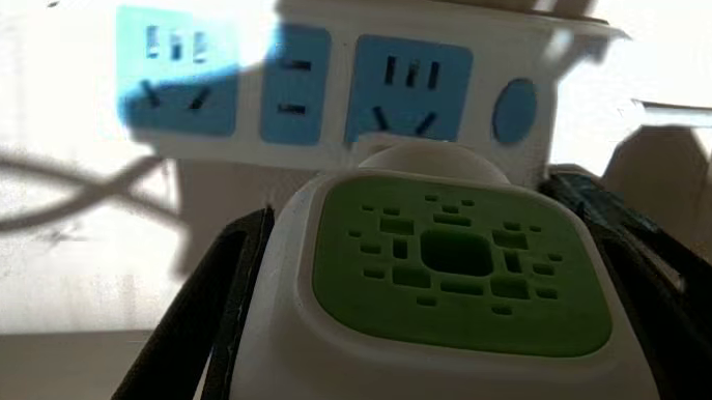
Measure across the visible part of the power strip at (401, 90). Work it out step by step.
True span ≈ 15.3 cm
Endpoints: (112, 50), (629, 123)
Span in pixels = √((629 − 112)² + (123 − 50)²) = 522 px
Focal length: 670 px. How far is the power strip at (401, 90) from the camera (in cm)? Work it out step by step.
Depth = focal length × true span ÷ span in pixels = 670 × 15.3 ÷ 522 = 19.6 cm
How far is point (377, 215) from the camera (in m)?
0.090
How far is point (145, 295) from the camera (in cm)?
24.8
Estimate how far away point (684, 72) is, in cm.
22.5
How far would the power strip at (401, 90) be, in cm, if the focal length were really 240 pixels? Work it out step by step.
Depth = focal length × true span ÷ span in pixels = 240 × 15.3 ÷ 522 = 7.0 cm
